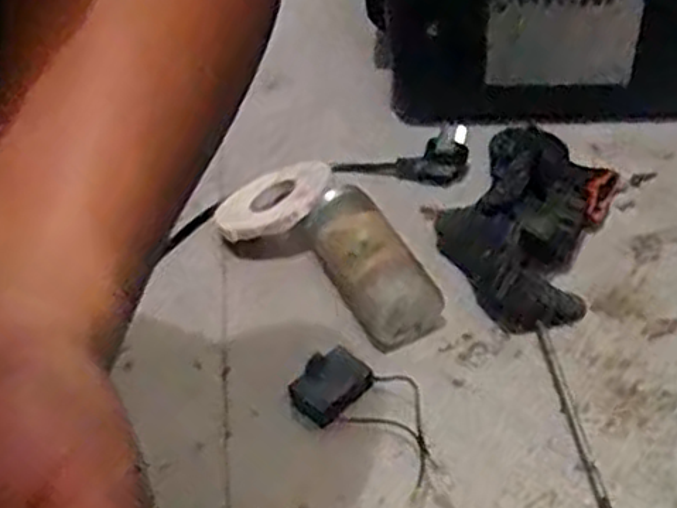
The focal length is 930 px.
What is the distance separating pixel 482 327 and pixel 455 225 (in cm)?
7.7

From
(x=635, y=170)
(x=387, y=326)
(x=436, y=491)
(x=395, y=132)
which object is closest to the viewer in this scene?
(x=436, y=491)

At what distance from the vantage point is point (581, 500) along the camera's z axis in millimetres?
557

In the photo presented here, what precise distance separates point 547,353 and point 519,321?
0.030 m

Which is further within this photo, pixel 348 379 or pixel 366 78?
pixel 366 78

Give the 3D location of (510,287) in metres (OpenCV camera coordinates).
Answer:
(0.119, 0.024, 0.638)

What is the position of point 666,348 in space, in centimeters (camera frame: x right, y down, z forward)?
(22.4, 6.5, 62.5)

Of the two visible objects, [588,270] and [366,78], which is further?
[366,78]

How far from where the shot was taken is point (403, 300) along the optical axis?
0.628m

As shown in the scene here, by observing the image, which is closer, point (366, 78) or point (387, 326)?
point (387, 326)

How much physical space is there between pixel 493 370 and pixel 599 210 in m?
0.166

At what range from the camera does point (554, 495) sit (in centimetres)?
56.2

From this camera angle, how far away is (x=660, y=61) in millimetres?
739

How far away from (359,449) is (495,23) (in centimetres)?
35.9

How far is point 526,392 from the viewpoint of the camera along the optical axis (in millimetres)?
614

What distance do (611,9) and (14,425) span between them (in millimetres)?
617

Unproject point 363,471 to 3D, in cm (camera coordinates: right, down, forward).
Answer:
(1.6, 13.8, 58.8)

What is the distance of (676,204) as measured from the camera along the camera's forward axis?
0.716m

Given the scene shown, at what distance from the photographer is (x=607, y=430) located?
590mm

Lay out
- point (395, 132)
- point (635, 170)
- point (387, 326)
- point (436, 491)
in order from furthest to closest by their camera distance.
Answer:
point (395, 132), point (635, 170), point (387, 326), point (436, 491)

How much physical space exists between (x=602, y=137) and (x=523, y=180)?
0.478 ft

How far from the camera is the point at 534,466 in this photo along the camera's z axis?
577mm

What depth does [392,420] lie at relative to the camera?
0.605m
